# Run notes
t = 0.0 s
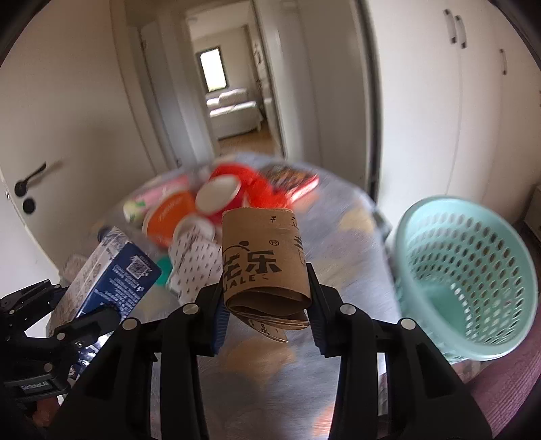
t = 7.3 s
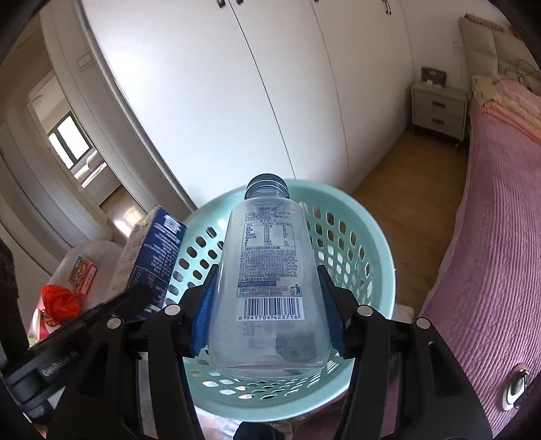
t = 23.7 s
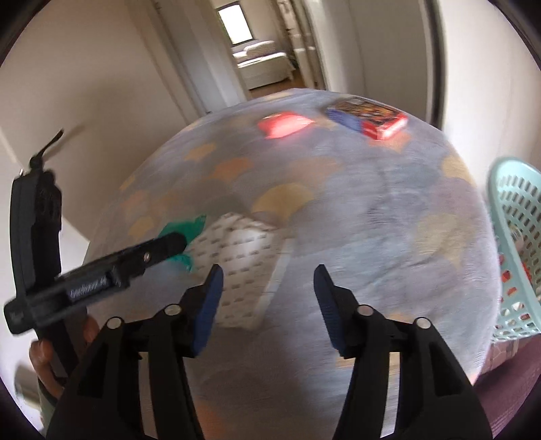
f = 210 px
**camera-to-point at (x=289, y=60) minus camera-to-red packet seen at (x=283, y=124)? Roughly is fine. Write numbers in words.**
Two hundred sixty-one centimetres

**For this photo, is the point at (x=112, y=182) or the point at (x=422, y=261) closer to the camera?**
The point at (x=422, y=261)

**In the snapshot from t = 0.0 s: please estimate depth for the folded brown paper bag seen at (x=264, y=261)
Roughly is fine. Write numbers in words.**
Ten centimetres

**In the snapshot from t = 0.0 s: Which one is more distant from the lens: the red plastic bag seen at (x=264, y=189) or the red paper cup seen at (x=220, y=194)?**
The red plastic bag

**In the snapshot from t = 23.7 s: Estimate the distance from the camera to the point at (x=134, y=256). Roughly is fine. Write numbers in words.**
Twelve centimetres

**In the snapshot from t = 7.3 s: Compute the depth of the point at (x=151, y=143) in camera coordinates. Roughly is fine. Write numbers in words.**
Forty-one centimetres

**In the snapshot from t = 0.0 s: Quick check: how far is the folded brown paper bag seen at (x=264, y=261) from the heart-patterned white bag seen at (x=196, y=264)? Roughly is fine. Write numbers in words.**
Thirteen centimetres

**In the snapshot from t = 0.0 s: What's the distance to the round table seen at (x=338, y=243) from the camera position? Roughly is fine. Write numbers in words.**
Twenty-one centimetres

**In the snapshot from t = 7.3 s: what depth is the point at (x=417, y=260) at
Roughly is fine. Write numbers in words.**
Seventy-seven centimetres

